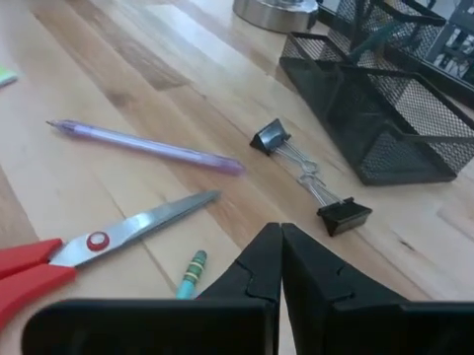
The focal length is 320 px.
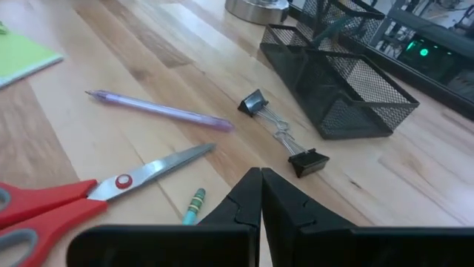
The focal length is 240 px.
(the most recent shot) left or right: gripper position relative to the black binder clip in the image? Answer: Left.
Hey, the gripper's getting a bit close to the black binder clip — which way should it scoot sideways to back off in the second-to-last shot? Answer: Left.
